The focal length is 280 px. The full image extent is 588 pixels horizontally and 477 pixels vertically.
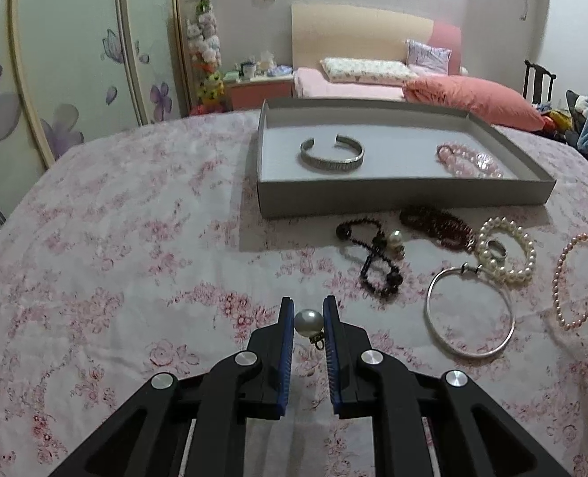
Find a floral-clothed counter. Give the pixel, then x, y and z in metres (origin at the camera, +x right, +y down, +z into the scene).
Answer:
(108, 258), at (-0.152, 0.017, 0.188)

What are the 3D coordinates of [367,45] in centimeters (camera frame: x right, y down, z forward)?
(55.9, -152.7, 172.1)

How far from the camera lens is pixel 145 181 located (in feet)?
0.874

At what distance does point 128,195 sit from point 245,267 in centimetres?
17.2

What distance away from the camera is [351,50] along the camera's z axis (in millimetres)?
1752

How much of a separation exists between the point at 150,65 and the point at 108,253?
167.9 cm

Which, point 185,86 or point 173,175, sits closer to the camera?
point 173,175

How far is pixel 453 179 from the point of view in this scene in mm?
192

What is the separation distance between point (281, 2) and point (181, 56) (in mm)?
875

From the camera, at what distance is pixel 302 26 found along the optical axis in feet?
5.328

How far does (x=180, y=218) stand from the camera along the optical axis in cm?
21.9

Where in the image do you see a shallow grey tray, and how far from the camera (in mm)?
(398,196), 203 mm

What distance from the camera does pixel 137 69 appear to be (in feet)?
3.621

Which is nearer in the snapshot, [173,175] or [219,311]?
[219,311]

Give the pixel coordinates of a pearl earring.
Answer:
(308, 322)

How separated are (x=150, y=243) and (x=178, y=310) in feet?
0.240

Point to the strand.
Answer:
(577,285)

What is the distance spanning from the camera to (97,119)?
35.32 inches

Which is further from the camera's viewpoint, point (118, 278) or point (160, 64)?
point (160, 64)

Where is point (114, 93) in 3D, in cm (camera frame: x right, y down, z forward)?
(-88.7, -69.7, 98.9)

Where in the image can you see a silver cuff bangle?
(332, 155)

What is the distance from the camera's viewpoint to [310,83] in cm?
155.8
